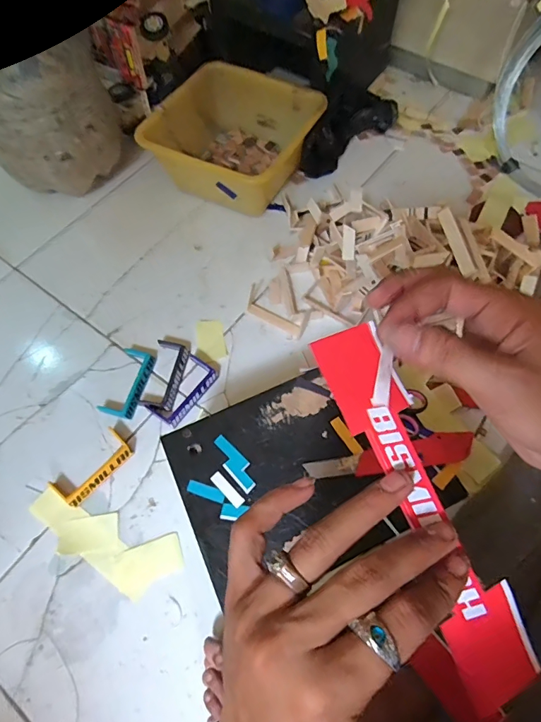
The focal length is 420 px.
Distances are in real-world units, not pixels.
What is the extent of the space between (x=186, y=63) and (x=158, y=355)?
0.683 metres

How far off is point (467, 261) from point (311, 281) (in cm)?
24.2

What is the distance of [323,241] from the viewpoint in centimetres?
72.4

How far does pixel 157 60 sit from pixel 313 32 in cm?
28.4

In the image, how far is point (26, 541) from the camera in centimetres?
56.9

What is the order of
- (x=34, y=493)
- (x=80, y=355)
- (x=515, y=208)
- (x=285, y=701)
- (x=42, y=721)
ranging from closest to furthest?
(x=285, y=701)
(x=42, y=721)
(x=34, y=493)
(x=80, y=355)
(x=515, y=208)

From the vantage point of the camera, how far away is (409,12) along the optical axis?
2.802 feet

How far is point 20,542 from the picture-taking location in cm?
56.8

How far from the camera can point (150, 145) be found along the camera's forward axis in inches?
28.66

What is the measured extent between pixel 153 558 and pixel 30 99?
70.0 cm

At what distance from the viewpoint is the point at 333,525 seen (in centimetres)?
19.5

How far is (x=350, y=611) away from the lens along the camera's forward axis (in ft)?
0.573

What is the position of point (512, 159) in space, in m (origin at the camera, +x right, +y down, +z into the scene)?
(0.475, -0.396, 0.834)

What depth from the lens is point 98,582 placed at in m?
0.542

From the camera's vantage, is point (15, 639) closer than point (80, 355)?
Yes

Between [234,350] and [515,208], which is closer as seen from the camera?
[234,350]

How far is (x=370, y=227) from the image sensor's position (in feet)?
2.174

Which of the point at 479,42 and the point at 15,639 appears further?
the point at 479,42

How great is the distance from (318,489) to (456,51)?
0.921 m

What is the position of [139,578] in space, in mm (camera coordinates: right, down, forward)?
(-166, 276, 540)

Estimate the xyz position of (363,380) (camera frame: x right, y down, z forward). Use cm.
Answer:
(4.9, 1.0, 22.6)

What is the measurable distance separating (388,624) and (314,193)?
78.9cm

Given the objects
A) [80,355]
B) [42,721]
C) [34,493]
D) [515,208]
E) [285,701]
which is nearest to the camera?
[285,701]
